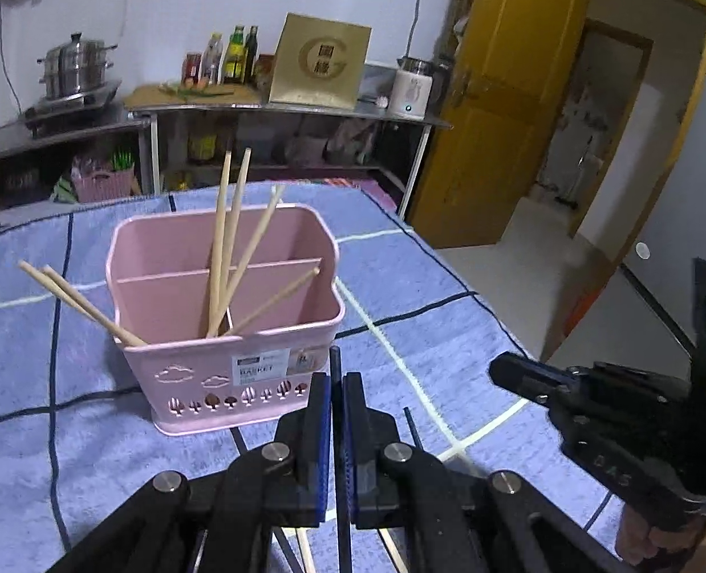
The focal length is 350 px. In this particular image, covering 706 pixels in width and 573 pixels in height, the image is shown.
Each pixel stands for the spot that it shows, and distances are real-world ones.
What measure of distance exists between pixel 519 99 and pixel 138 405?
6.189 ft

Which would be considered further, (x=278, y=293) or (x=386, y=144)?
(x=386, y=144)

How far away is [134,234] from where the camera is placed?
0.690 feet

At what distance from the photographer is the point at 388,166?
161.8 centimetres

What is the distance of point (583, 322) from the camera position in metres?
1.104

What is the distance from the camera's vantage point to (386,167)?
5.316ft

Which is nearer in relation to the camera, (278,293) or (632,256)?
(278,293)

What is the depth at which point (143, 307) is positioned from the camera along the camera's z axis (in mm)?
200

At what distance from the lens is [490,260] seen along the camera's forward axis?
1.972 meters

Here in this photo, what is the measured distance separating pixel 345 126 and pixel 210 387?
57.51 inches

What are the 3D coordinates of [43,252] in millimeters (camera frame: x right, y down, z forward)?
(-412, -49, 329)

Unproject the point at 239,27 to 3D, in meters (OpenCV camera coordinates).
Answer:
(-0.443, -1.049, 1.068)

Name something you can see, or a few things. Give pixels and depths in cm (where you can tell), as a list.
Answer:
- pink plastic divided basket [229,344]: 19.2 cm
- thin black chopstick [337,367]

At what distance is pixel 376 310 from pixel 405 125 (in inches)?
53.50

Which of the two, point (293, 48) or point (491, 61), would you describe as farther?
point (491, 61)

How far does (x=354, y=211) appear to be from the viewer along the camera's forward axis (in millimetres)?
564

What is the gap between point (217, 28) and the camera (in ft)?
3.486

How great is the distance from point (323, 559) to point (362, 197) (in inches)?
21.25
